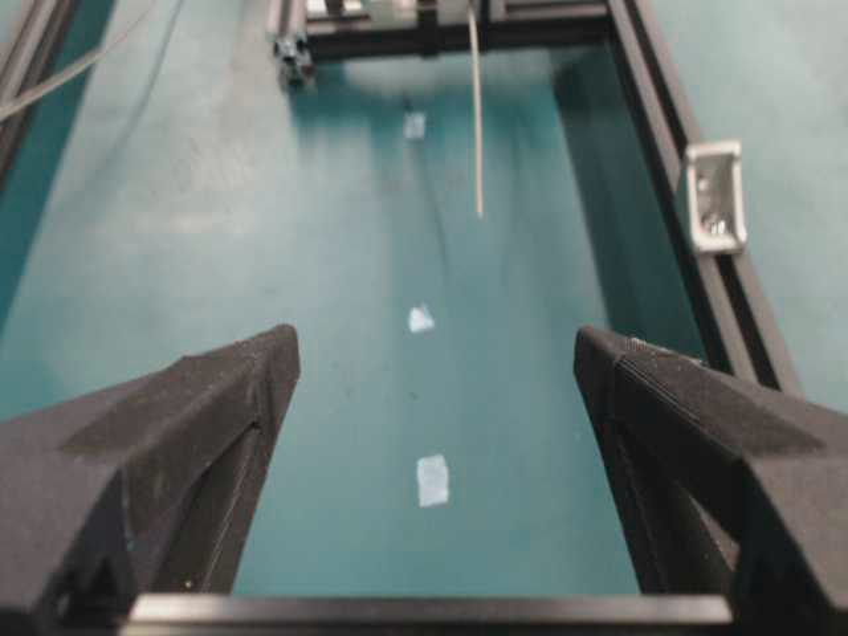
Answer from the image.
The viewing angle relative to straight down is 39°.
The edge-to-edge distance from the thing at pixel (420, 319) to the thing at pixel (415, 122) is 11 centimeters.
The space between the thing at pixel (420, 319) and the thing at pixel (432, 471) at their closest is 6 centimeters.
